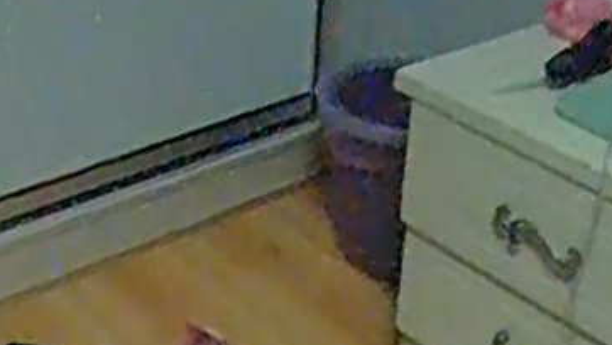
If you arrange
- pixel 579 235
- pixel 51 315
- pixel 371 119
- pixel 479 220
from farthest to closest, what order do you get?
pixel 371 119 > pixel 51 315 > pixel 479 220 > pixel 579 235

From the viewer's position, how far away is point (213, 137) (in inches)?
70.67

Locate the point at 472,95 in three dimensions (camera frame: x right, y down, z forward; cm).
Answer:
(18.8, -8.7, 128.1)

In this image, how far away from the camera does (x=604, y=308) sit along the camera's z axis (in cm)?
119.2

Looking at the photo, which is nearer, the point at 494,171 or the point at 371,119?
the point at 494,171

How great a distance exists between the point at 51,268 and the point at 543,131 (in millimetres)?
793

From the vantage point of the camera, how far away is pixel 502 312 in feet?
4.296

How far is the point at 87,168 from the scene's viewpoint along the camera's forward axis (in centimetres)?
169.3

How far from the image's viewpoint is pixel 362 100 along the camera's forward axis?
6.028 ft

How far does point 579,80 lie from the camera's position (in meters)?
1.279

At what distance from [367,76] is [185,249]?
400 millimetres

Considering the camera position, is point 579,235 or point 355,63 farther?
point 355,63

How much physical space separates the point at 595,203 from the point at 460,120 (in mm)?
192

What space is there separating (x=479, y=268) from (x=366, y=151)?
597 millimetres

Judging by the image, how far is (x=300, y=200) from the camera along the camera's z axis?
6.186 ft

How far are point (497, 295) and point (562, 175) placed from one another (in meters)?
0.202

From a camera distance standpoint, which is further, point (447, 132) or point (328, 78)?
point (328, 78)

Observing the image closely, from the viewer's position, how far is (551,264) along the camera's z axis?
49.13 inches

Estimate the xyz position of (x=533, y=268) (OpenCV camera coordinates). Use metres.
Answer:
(0.254, 0.107, 1.266)

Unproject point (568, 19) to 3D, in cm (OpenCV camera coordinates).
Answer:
(32.1, -18.7, 138.6)

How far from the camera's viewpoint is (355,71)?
183.2 centimetres

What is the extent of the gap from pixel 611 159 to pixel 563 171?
5.0cm

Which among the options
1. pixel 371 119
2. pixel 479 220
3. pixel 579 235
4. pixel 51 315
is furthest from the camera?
pixel 371 119
